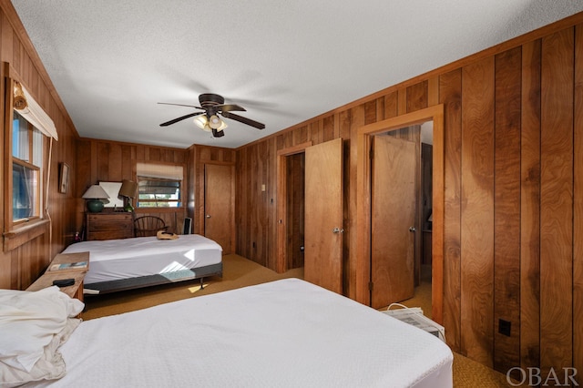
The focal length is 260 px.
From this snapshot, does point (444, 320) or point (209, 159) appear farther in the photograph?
point (209, 159)

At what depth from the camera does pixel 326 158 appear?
3.35m

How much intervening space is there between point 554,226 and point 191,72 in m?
2.99

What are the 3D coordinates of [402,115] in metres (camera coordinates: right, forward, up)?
(1.09, 2.57, 0.78)

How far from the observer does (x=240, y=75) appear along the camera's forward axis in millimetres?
2391

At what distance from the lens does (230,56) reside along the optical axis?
6.85ft

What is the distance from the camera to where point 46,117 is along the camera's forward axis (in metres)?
2.26

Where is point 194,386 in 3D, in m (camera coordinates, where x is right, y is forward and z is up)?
(-0.33, 0.89, -0.66)

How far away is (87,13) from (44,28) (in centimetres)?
43

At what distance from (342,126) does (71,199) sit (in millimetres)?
4599

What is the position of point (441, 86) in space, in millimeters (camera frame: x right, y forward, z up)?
(1324, 2303, 945)

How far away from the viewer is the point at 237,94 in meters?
2.83

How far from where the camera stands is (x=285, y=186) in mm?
4461

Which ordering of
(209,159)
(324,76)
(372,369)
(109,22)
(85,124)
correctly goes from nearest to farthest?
(372,369)
(109,22)
(324,76)
(85,124)
(209,159)

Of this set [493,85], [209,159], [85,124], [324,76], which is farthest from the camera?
[209,159]

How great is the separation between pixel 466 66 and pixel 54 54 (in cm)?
329

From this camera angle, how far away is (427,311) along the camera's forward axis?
296cm

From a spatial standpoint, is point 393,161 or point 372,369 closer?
point 372,369

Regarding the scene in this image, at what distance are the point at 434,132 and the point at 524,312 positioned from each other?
1517mm

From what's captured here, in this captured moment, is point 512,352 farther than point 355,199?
No

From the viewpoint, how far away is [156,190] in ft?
18.8

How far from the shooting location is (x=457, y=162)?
2197 mm

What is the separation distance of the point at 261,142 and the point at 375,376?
14.5ft
